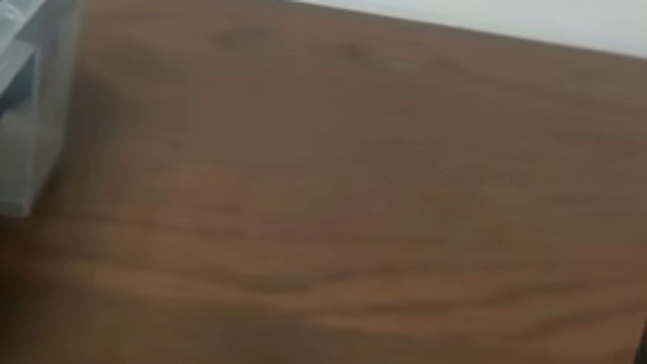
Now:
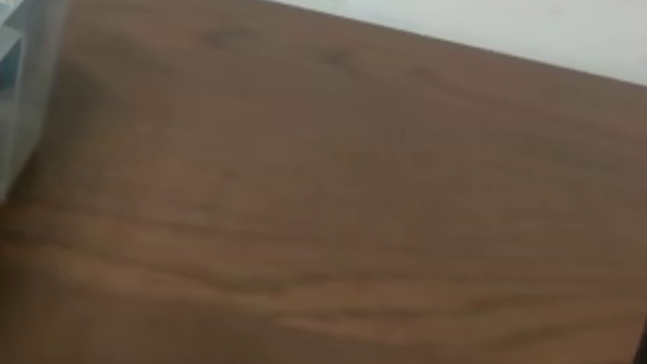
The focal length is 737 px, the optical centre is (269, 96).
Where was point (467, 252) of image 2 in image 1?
[494, 241]
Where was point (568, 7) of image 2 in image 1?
out of view
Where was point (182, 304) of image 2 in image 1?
[209, 307]
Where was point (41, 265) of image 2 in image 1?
[68, 276]
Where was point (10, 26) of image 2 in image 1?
[22, 40]
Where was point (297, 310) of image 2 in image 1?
[325, 308]
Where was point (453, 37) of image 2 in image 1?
[471, 25]
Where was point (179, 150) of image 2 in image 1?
[200, 154]
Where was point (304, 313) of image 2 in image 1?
[332, 310]
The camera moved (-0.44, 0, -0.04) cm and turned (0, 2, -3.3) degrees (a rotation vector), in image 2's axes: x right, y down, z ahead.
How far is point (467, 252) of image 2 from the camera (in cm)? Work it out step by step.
In image 1: (494, 241)
Lens distortion: small
With the camera's turn undone = (494, 241) rotated by (0, -2, 3.3) degrees = (458, 251)
Disparity in x = 458 - 467 = -9 px, too small to triangulate
Estimated depth ~ 40.0 cm
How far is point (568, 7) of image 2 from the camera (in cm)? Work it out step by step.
In image 1: out of view, so can't triangulate
Estimated depth ~ 62.8 cm
